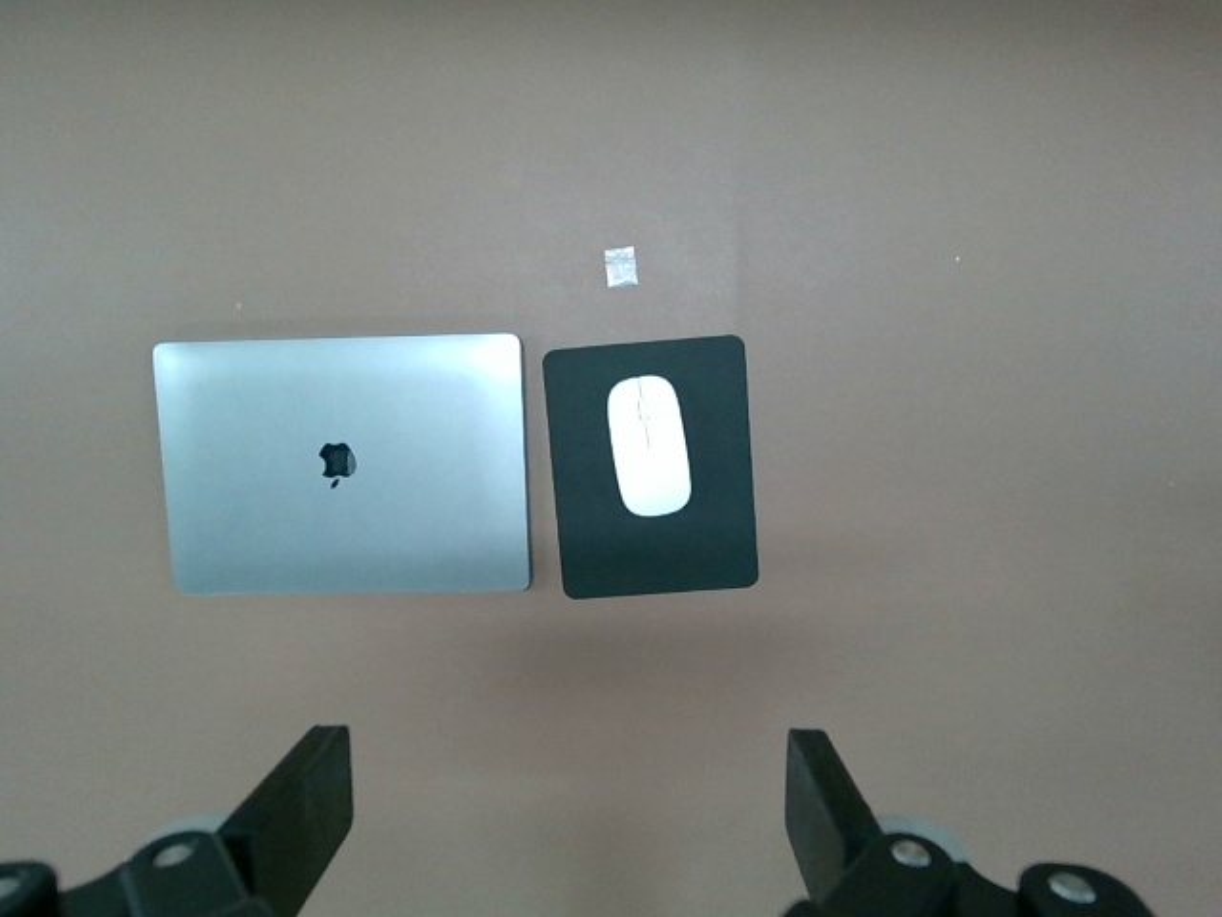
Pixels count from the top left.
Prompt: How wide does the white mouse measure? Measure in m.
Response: 0.057 m

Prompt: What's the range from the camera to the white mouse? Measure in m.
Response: 0.599 m

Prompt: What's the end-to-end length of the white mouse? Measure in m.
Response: 0.114 m

